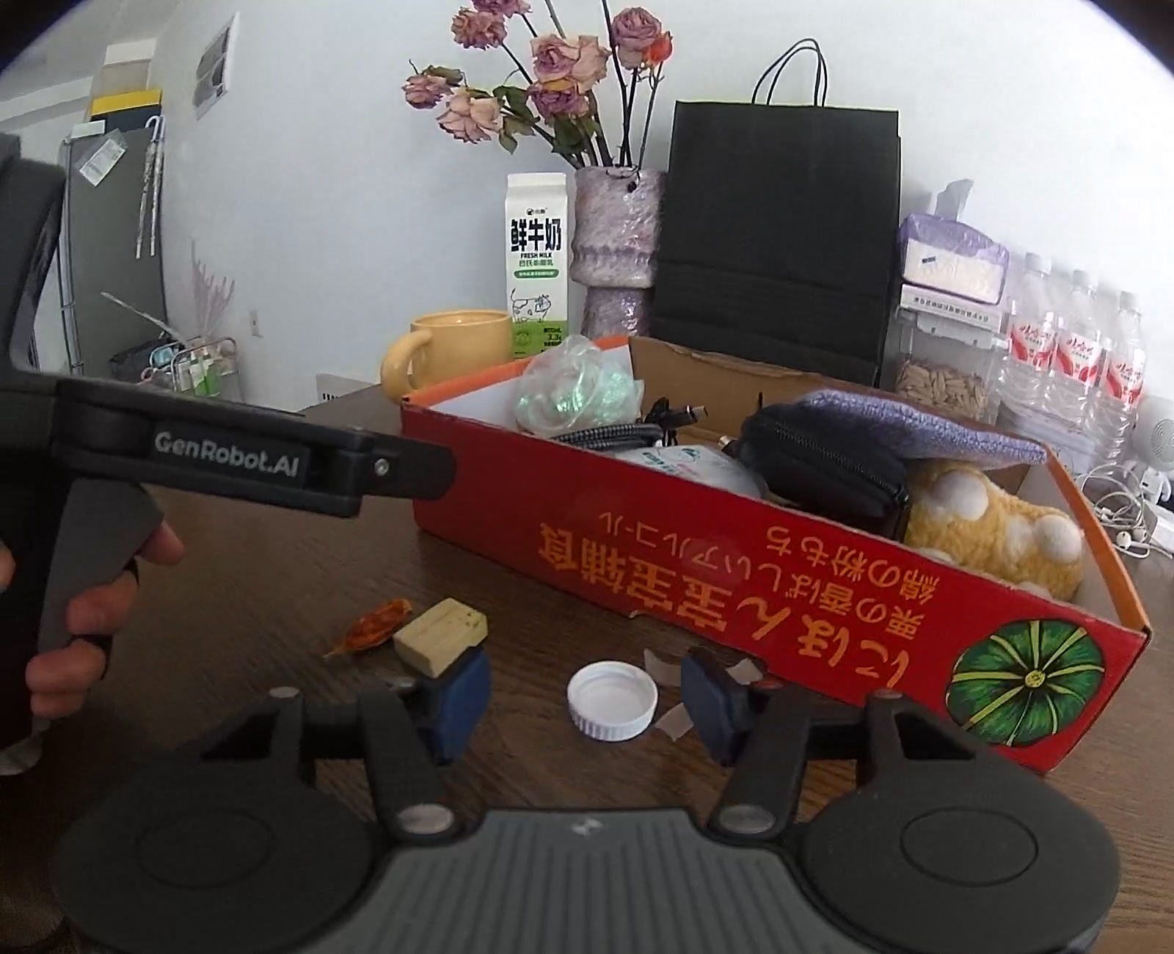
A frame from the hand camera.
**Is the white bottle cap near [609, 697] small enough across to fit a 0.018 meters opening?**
Nope.

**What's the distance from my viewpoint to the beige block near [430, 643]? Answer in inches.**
7.5 inches.

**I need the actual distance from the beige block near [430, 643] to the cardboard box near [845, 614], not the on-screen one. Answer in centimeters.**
14.6 centimeters.

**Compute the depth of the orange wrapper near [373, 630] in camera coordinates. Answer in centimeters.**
20.0 centimeters.

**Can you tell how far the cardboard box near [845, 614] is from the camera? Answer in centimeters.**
16.6 centimeters.

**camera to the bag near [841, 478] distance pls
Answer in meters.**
0.186 meters.

